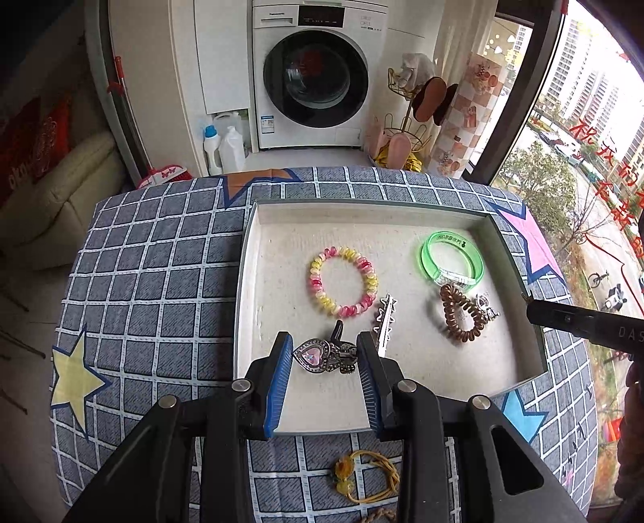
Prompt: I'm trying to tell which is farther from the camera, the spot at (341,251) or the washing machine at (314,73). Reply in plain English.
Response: Between the spot at (341,251) and the washing machine at (314,73), the one lying at greater depth is the washing machine at (314,73).

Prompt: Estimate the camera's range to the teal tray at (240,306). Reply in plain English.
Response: Measured from the camera, the teal tray at (240,306) is 18.7 centimeters away.

